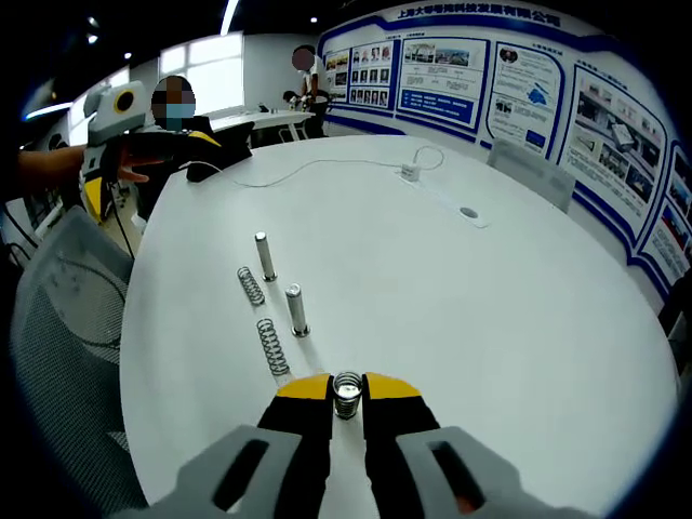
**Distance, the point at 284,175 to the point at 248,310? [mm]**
376

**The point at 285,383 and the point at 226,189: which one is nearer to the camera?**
point at 285,383

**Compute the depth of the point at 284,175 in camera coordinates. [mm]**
483

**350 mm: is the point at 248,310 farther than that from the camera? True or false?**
False

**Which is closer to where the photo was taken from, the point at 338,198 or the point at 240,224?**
point at 240,224

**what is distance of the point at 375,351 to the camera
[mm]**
190

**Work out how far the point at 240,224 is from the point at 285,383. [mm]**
262

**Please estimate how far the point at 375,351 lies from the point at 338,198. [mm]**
292

